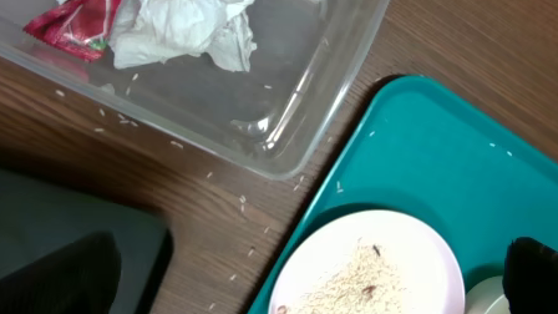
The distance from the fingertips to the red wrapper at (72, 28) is 28 centimetres.
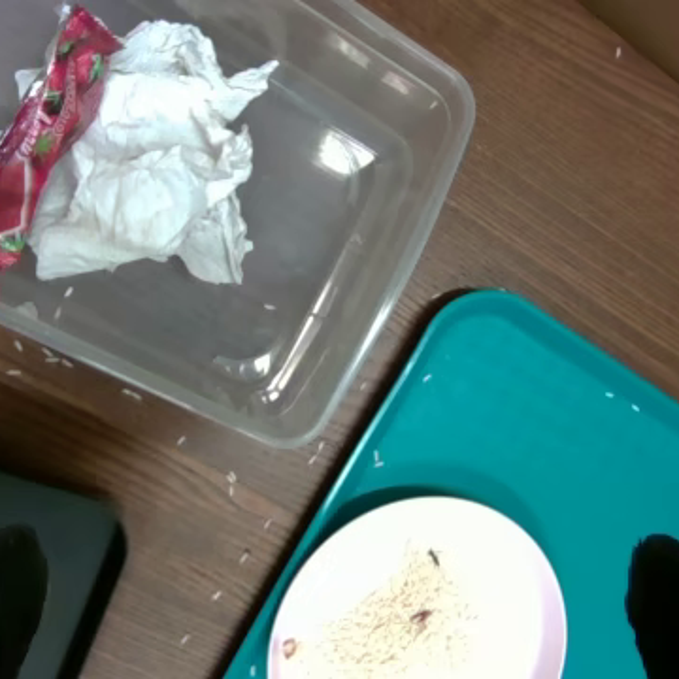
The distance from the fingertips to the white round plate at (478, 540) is 31 centimetres.
